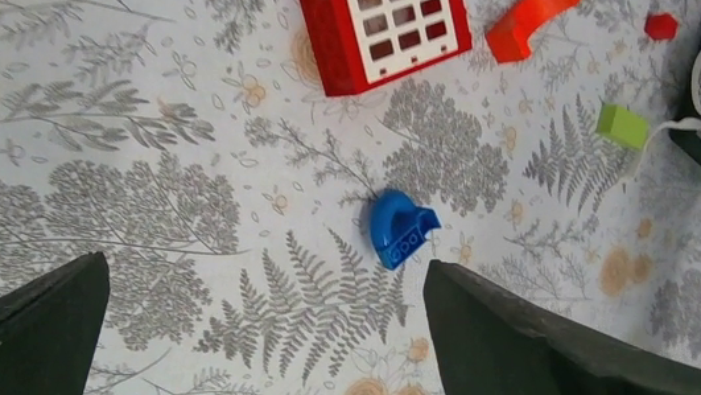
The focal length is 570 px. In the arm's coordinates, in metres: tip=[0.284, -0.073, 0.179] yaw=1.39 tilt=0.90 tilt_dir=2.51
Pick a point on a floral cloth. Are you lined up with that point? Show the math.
Floral cloth: at (12, 110)
Spot straight below the gripper: (113, 213)
Offset right in the picture ≈ -0.046 m
Offset up in the picture ≈ 0.052 m
Picture right, in the arm's axes = (cos(yaw), sin(yaw)) = (cos(1.39), sin(1.39)) = (0.180, 0.984)
Picture up, in the arm's axes = (-sin(yaw), cos(yaw)) = (-0.984, 0.180)
Move = offset right · picture right + offset up · picture up = -0.046 · (0.180, 0.984) + 0.052 · (-0.984, 0.180) = (-0.059, -0.036) m
Goal = tip + move = (0.284, -0.073) + (-0.059, -0.036) = (0.225, -0.109) m
Distance to move = √((-0.059)² + (-0.036)²) = 0.069 m
Lined up (within 0.02 m)? 0.069 ≥ 0.02, so no
